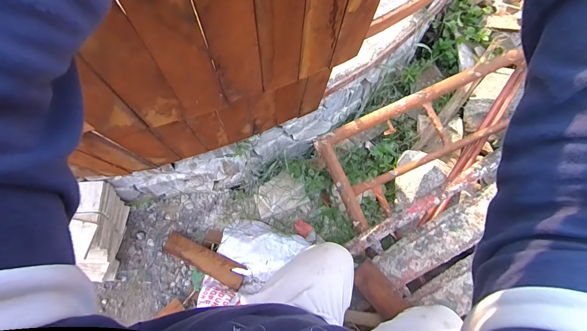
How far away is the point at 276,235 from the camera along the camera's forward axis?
1065 millimetres

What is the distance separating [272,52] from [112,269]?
1.042m

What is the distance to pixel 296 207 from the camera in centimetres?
117.2

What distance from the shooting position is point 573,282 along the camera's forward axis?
19.7 centimetres

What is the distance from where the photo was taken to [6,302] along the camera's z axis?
0.134 m

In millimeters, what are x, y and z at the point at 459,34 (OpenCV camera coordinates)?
(733, -577, 1281)

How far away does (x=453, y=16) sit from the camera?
1231mm

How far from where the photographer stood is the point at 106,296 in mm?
1078

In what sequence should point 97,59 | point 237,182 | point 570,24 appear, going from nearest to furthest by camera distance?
point 570,24 < point 97,59 < point 237,182

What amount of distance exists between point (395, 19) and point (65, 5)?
2.108 ft

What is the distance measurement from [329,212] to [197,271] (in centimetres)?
53.4

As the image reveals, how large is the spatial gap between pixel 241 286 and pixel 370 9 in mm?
899

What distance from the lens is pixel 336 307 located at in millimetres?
656

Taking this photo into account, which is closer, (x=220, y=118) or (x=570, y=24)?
(x=570, y=24)

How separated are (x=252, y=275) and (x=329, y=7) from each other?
84.8cm

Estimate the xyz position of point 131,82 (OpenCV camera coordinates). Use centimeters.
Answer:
(-25.1, -12.8, 44.9)

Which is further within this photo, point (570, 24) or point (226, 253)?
point (226, 253)

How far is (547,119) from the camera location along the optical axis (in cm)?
20.9

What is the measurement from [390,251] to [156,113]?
2.210ft

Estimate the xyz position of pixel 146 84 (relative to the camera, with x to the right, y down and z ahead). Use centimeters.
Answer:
(-23.5, -12.9, 46.5)

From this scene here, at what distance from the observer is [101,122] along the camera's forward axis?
51.5 cm

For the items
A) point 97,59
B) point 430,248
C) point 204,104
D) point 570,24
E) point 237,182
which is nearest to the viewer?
point 570,24
